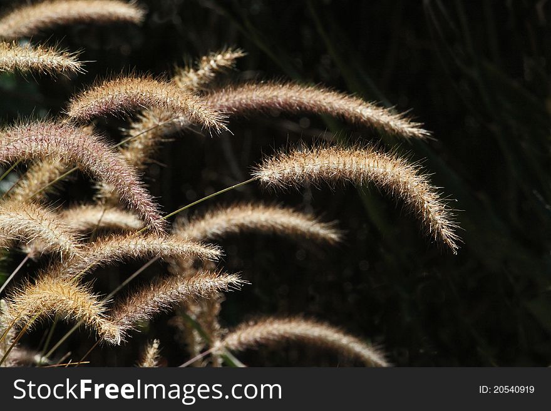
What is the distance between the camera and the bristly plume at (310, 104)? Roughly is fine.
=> 47 centimeters
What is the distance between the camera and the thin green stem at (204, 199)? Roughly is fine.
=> 42 centimeters
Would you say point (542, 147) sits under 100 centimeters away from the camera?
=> Yep
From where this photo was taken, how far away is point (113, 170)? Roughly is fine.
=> 40 centimeters
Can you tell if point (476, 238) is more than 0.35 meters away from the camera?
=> Yep
